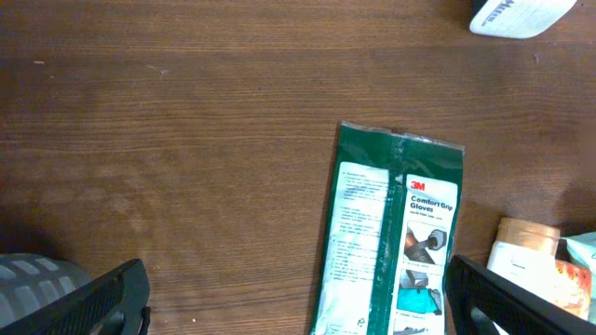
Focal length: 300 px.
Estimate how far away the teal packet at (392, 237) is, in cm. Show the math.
Physical size ≈ 13.2 cm
Edge pixels: (326, 228), (451, 245)
Apparent size = √((451 - 326)² + (245 - 228)²) = 126 px
Distance from the camera = focal length × physical size / apparent size = 300 × 13.2 / 126 = 31.4 cm
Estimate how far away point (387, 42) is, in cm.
35.2
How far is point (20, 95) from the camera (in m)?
0.308
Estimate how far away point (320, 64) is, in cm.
34.1
